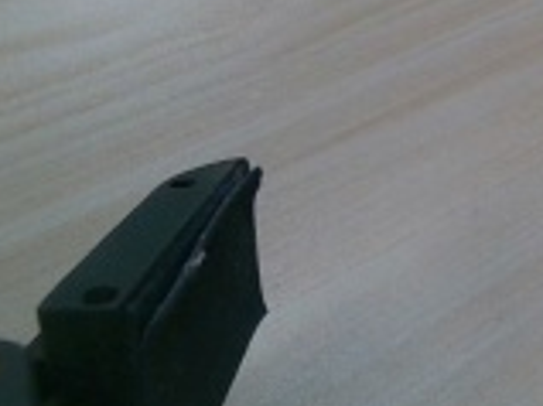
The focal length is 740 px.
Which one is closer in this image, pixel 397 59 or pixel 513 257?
pixel 513 257

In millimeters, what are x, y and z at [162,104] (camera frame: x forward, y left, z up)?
(169, 22, 22)

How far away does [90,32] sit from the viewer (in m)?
0.179

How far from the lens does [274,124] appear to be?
0.168 meters

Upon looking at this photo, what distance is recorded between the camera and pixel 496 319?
14.4 cm

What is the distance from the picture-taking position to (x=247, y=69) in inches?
6.93

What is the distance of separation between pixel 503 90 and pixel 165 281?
5.03 inches

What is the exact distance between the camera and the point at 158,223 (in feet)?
0.280

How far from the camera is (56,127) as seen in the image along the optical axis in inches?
6.45

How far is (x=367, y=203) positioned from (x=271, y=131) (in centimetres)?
2.7

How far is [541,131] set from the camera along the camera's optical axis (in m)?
0.172

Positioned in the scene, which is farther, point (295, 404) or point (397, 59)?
point (397, 59)

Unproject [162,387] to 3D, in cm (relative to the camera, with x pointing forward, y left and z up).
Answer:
(7.5, 1.0, -1.7)

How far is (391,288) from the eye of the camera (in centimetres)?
14.7

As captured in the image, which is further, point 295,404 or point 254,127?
point 254,127

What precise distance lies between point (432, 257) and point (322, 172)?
0.030m

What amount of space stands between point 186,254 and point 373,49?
0.116 meters

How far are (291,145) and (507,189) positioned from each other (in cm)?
4.9

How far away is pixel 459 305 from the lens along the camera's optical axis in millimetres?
146

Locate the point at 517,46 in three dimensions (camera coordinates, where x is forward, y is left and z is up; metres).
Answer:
(0.188, -0.065, 0.042)
